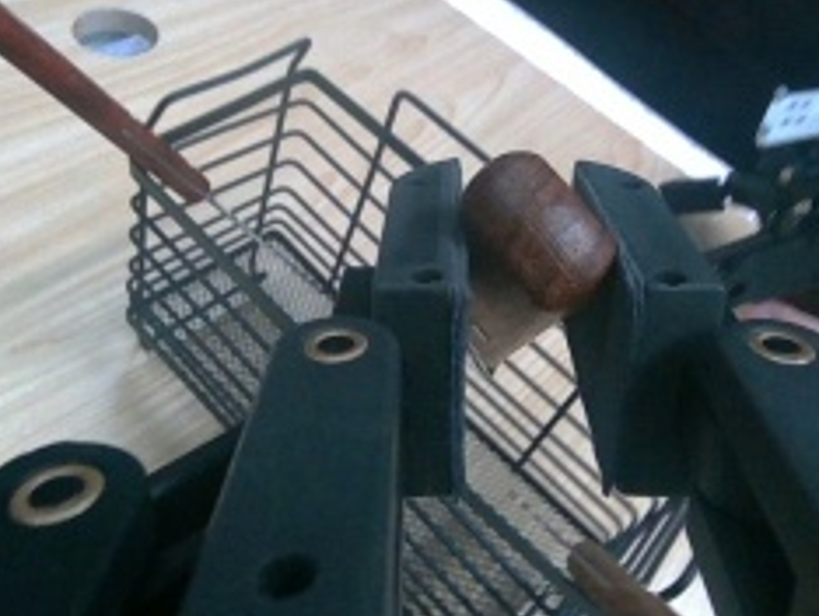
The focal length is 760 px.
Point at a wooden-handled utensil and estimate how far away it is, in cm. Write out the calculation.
Location: (537, 232)
Edge pixels: (462, 197), (563, 318)
Size in pixels = sqrt((563 - 462)^2 + (318 - 197)^2) = 158 px
True size ≈ 1.9 cm
Distance = focal length * true size / size in pixels = 760 * 1.9 / 158 = 9.1 cm
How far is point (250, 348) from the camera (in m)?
0.35
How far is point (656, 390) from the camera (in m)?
0.08
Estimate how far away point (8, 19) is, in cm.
19.2
